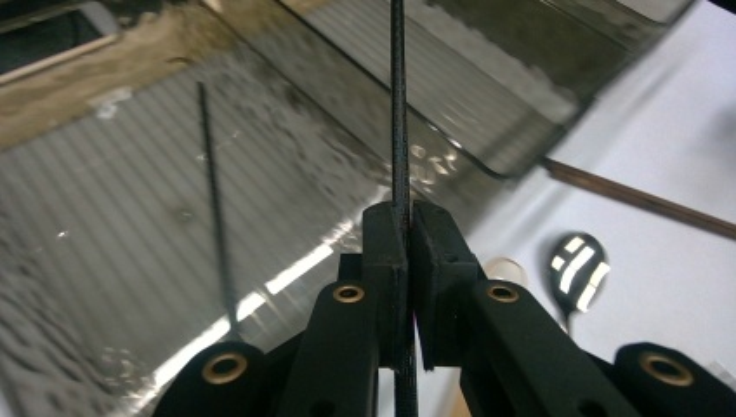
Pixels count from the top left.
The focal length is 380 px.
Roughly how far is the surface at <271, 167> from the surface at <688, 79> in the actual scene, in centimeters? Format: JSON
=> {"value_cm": 39.2}
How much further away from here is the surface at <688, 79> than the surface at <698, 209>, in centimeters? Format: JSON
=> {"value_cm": 7.4}
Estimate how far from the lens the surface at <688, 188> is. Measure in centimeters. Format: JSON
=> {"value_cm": 28.8}
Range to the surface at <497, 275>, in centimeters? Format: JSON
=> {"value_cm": 23.3}
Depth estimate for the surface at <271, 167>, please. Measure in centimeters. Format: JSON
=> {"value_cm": 25.2}
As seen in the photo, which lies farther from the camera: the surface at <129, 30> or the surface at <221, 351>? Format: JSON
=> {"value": "surface at <129, 30>"}
